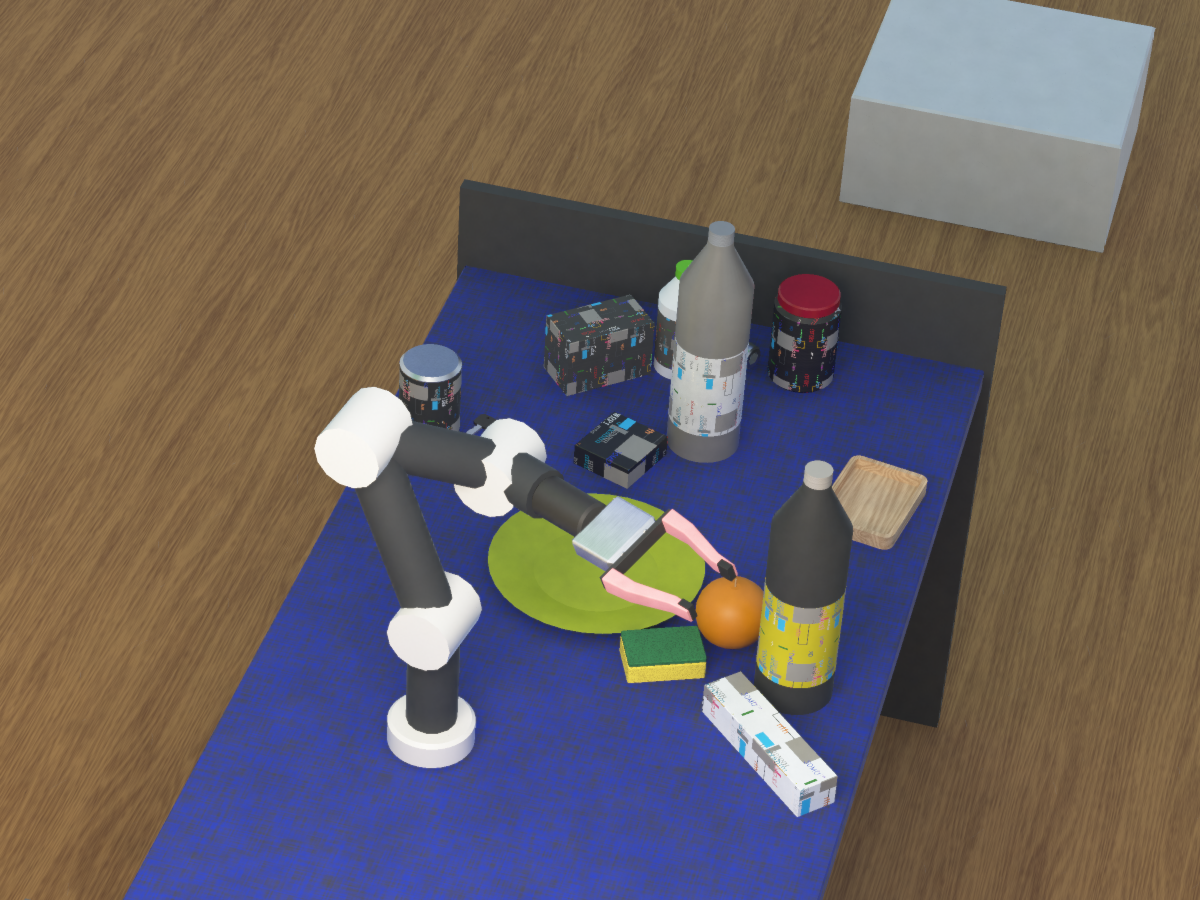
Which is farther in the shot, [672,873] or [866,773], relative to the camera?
[866,773]

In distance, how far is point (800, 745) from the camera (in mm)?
3675

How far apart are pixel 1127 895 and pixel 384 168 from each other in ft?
6.31

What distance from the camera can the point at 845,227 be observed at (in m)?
5.61

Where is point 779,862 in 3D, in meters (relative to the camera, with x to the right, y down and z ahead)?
(0.188, 0.432, 3.591)

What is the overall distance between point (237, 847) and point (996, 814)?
52.32 inches

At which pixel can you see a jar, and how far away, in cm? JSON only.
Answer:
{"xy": [804, 333], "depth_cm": 417.3}

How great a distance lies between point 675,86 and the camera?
5.92 metres

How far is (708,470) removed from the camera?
4105mm

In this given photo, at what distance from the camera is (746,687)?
3.74 metres

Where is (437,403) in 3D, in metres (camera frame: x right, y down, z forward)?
(-0.193, -0.055, 4.059)

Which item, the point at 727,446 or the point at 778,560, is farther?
the point at 727,446

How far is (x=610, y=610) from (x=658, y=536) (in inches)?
16.10

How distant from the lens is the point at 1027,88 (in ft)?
18.31

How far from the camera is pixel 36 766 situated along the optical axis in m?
4.51

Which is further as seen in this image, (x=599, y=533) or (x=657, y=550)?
(x=657, y=550)

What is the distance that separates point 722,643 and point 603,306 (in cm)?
57.5

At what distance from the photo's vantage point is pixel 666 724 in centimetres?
374.9
